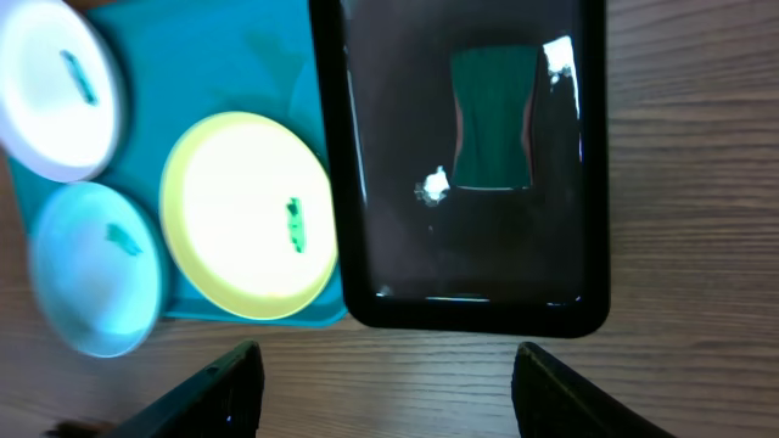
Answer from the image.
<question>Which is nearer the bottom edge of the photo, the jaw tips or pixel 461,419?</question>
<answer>pixel 461,419</answer>
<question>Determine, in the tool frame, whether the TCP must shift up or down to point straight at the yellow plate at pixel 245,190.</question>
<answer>down</answer>
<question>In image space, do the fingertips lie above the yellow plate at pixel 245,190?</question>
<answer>no</answer>
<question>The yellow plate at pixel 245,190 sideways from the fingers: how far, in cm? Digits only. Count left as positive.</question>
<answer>13.1</answer>
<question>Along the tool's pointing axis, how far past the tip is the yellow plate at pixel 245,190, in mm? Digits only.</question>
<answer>268</answer>
